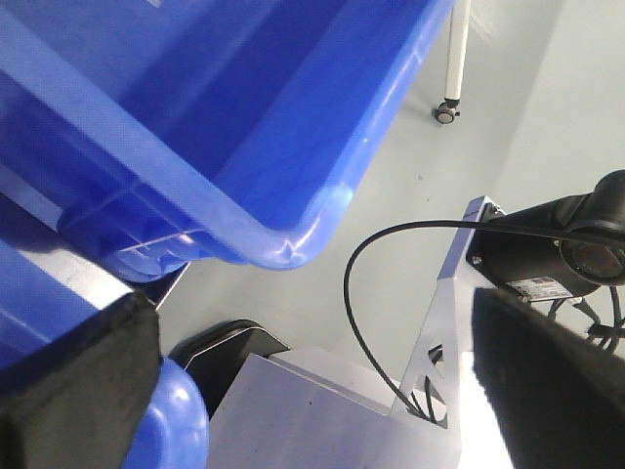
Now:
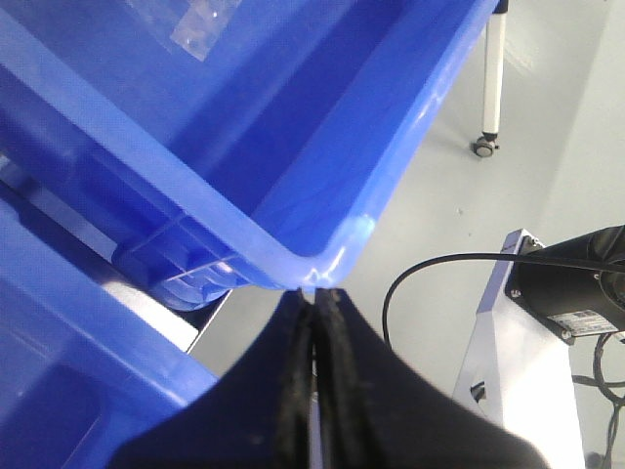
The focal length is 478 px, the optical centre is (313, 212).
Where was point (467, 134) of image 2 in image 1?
[429, 100]
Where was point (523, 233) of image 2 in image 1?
[486, 200]
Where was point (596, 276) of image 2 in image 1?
[556, 243]
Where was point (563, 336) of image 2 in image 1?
[520, 301]
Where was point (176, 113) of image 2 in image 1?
[128, 64]
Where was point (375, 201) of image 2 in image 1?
[354, 169]
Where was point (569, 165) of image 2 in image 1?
[525, 134]
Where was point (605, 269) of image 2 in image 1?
[566, 237]
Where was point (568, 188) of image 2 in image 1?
[523, 156]
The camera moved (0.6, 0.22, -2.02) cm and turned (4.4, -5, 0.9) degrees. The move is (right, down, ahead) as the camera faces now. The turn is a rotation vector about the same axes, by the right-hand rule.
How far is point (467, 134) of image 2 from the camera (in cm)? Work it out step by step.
Same point in image 1: (429, 100)
Lens distortion: small
Without the rotation = (429, 100) rotated by (-4.4, 5, -0.9) degrees = (471, 134)
Disparity in x = 471 - 467 = 4 px, too small to triangulate
Depth by eye ≈ 170.9 cm
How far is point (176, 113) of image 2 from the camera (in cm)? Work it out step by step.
Same point in image 1: (128, 64)
Lens distortion: small
Without the rotation = (128, 64) rotated by (-4.4, 5, -0.9) degrees = (176, 109)
Disparity in y = 109 - 113 = -4 px, too small to triangulate
Depth by eye ≈ 36.1 cm
